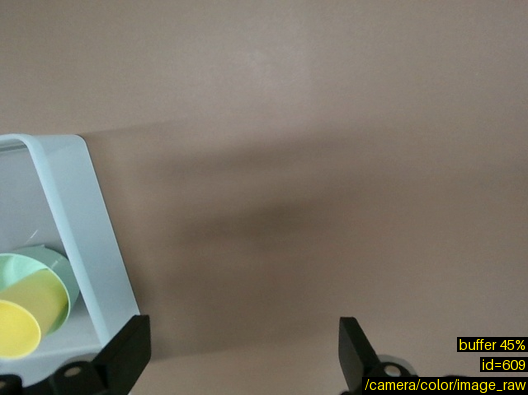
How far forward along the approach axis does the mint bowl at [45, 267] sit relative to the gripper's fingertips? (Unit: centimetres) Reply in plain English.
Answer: Counting only the direction the gripper points, the mint bowl at [45, 267] is ahead of the jaw tips by 22.5 centimetres.
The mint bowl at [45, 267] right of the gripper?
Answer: No.
